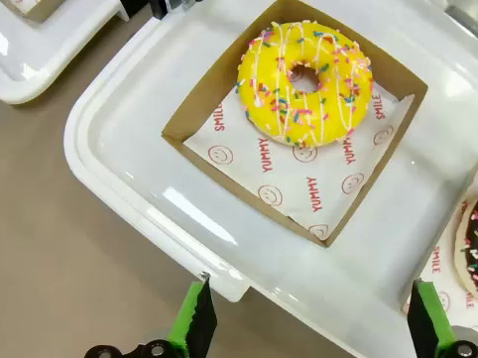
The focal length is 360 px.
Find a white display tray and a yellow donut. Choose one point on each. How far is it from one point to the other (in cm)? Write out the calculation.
White display tray: at (342, 289), depth ≈ 23.9 cm
Yellow donut: at (298, 118), depth ≈ 22.7 cm
Gap in the image plane ≈ 11.7 cm
Depth gap = 23.9 − 22.7 = 1.2 cm
Distance = √(gap in the image plane² + depth gap²) = √(11.7² + 1.2²) = 11.8 cm
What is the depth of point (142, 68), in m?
0.238
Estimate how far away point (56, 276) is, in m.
0.230
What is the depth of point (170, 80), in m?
0.245
